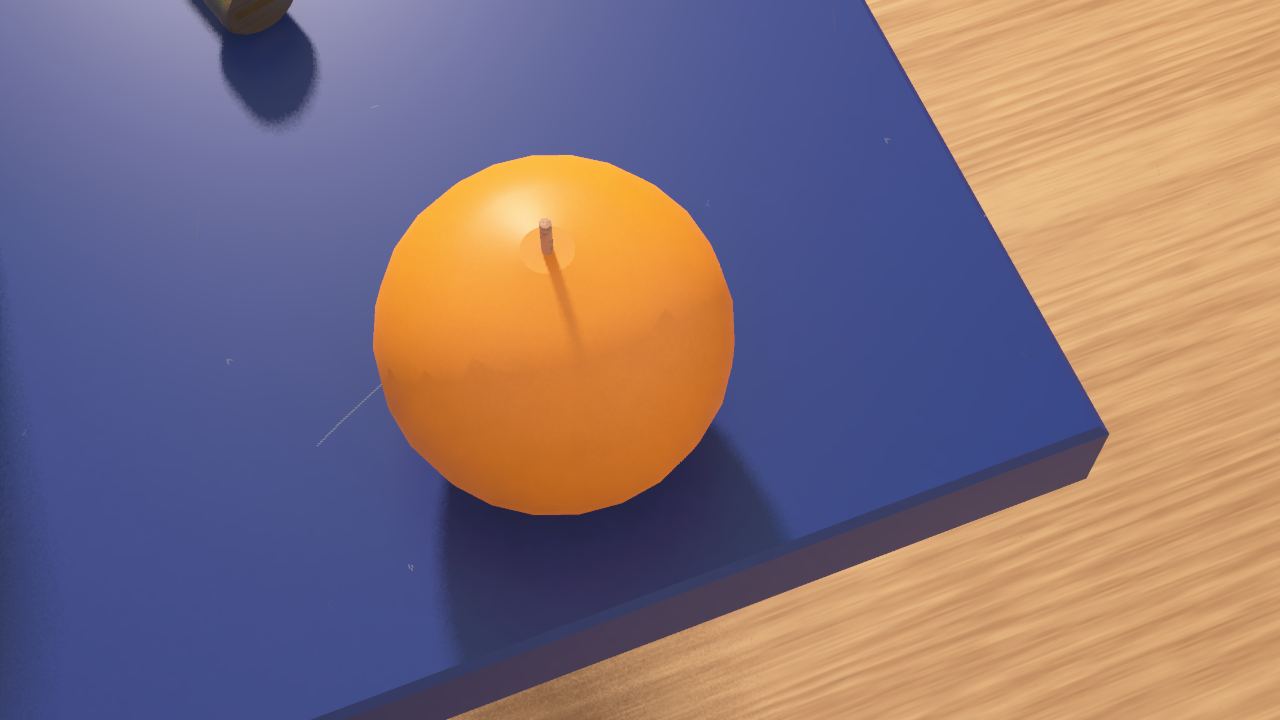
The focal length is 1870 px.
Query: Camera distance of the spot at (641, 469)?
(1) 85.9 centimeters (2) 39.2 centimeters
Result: 2
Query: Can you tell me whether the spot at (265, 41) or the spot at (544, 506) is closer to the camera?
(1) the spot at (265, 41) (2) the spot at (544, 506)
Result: 2
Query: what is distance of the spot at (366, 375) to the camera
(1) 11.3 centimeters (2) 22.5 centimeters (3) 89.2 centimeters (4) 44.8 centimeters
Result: 4
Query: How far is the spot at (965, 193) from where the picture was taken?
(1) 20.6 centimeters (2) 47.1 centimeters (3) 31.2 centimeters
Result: 2
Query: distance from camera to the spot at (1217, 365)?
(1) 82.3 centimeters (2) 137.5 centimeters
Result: 2
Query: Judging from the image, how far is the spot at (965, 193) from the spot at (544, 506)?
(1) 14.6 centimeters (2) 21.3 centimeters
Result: 1
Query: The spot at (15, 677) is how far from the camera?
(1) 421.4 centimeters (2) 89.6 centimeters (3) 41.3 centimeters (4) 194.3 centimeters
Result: 3
